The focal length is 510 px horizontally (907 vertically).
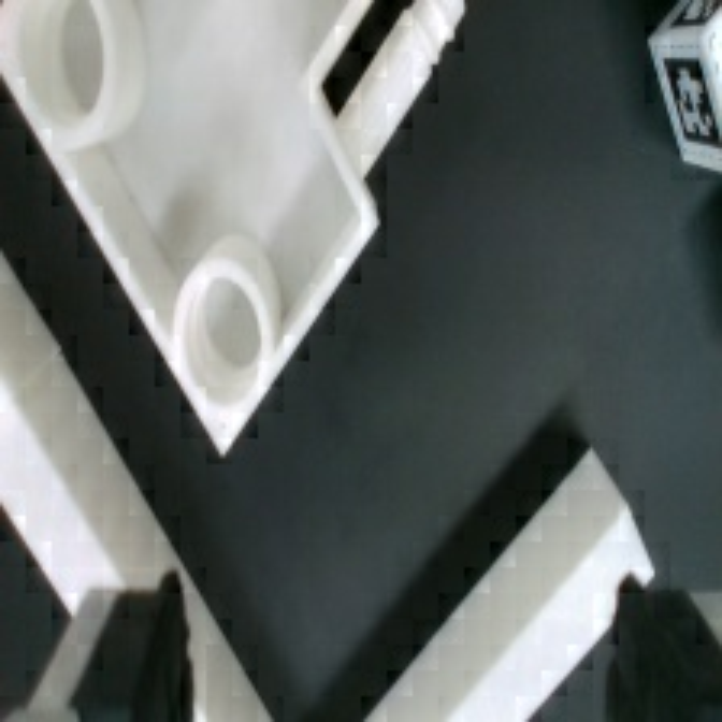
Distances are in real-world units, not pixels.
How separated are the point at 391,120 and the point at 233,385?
0.08 m

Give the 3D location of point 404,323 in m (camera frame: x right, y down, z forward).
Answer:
(0.015, -0.007, 0.200)

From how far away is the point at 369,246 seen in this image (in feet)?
0.64

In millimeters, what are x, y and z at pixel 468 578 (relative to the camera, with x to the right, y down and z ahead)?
(44, 54, 220)

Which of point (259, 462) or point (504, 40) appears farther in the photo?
point (259, 462)

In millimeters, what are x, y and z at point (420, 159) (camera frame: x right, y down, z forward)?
(20, -41, 189)

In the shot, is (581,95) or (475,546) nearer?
(581,95)

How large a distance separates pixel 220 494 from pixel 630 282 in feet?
0.56

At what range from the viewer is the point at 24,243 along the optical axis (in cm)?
19.0

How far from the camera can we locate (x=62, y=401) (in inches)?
7.50

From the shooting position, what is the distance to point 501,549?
218 millimetres

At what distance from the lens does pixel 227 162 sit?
18.6 centimetres

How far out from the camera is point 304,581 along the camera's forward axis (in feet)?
0.71

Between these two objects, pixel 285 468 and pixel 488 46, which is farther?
pixel 285 468

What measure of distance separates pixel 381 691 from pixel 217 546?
8.1 cm

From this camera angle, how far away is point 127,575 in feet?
0.61

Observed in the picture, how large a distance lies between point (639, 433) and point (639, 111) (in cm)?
7.3

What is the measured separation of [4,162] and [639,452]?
0.25 meters

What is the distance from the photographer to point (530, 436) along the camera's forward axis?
209 millimetres

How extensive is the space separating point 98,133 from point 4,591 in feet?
0.43

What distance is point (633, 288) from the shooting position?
7.89 inches
